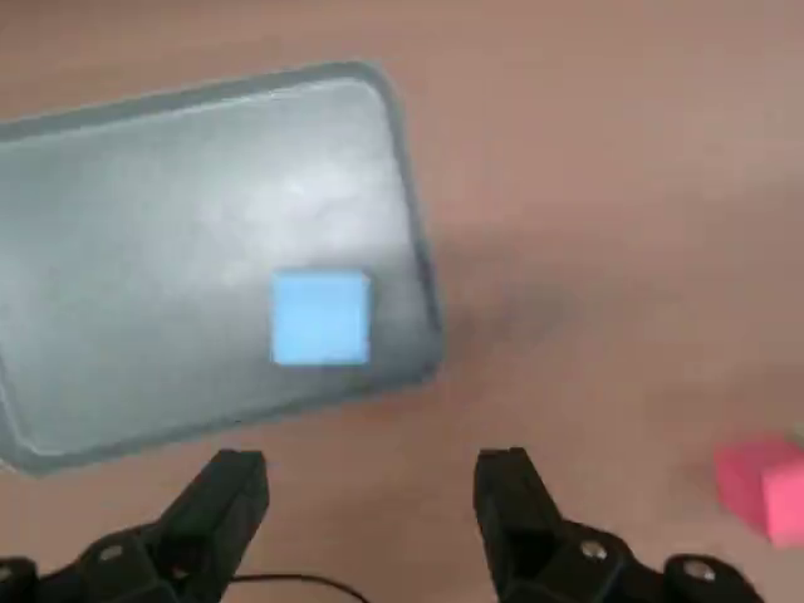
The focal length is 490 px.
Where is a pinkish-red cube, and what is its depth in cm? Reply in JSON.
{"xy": [759, 484], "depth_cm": 39.9}
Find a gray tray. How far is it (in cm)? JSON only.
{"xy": [163, 189], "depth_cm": 35.4}
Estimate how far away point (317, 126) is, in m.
0.360
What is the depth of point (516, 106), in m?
0.373
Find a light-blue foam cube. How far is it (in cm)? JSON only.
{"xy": [322, 319], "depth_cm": 31.6}
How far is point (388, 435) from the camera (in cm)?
40.0
